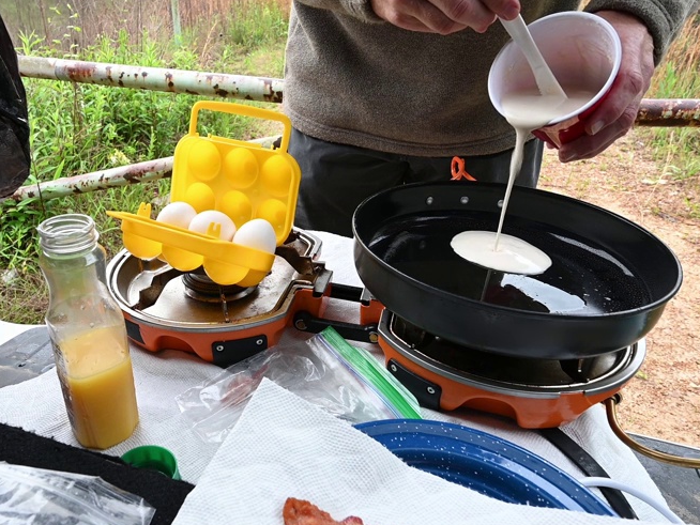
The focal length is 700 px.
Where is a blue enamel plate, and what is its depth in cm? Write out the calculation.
Location: (483, 463)
Edge pixels: (356, 425), (614, 515)
Size in the image = sqrt((614 - 356)^2 + (515 - 425)^2) = 273 px
Physical size: about 18.9 cm
Depth = focal length * physical size / size in the image = 700 * 18.9 / 273 = 48.5 cm
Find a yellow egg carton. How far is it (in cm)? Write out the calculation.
Location: (223, 191)
Edge pixels: (170, 264), (287, 118)
Size in the image = sqrt((287 - 170)^2 + (264 - 118)^2) = 187 px
Physical size: about 17.5 cm
Depth = focal length * physical size / size in the image = 700 * 17.5 / 187 = 65.5 cm
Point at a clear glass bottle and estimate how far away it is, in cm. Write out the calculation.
Location: (89, 333)
Edge pixels: (64, 215), (110, 445)
Size in the image = sqrt((110 - 64)^2 + (445 - 215)^2) = 235 px
Physical size: about 17.4 cm
Depth = focal length * physical size / size in the image = 700 * 17.4 / 235 = 51.8 cm
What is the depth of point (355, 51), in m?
0.813
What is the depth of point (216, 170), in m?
0.663
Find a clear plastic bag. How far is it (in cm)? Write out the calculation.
Location: (305, 379)
Edge pixels: (176, 400), (398, 384)
Size in the image = sqrt((398 - 176)^2 + (400 - 384)^2) = 223 px
Physical size: about 19.0 cm
Depth = focal length * physical size / size in the image = 700 * 19.0 / 223 = 59.6 cm
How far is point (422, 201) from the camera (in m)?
0.686
